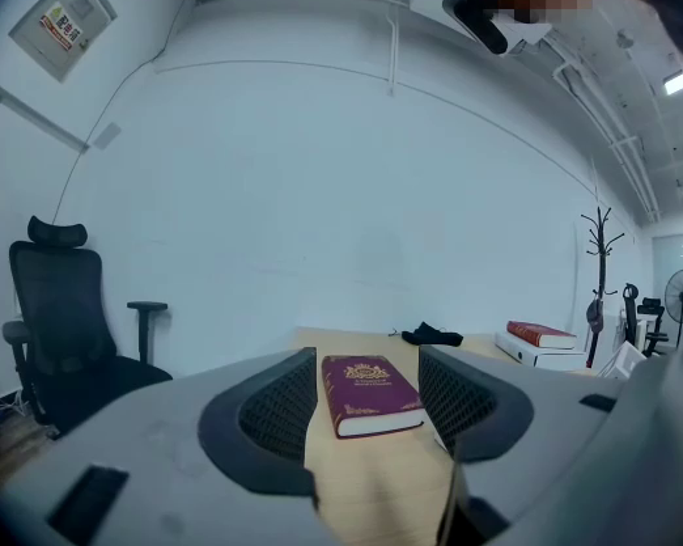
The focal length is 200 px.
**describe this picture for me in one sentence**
a gripper's two jaws are open in front of a purplish-red book on a light wooden table, with a black office chair on the left, another book on a white box to the right and a plain white wall behind.

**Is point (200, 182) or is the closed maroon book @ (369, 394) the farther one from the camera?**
point (200, 182)

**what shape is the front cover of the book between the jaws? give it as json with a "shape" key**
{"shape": "rectangle"}

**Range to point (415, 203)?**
83.3 cm

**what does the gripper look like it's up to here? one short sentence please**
it seems to be lining up to grab a book from the table.

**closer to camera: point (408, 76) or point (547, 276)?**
point (408, 76)

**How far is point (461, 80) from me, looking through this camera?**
83.3 cm

